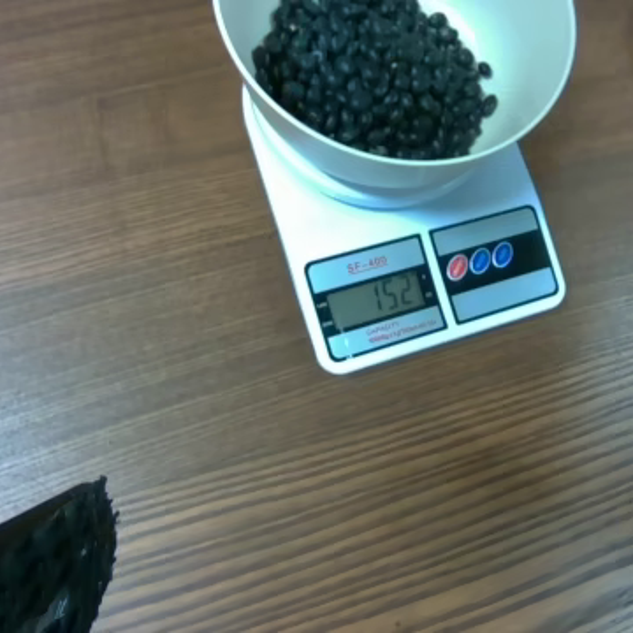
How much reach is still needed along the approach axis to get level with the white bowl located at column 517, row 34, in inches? about 10.7 in
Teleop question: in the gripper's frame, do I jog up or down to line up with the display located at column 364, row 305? down
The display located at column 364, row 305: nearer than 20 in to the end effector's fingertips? yep
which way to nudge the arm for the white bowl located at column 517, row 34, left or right right
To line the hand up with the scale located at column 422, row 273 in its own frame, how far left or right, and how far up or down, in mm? right 17 mm; down 46 mm
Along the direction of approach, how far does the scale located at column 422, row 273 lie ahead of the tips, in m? about 0.226 m
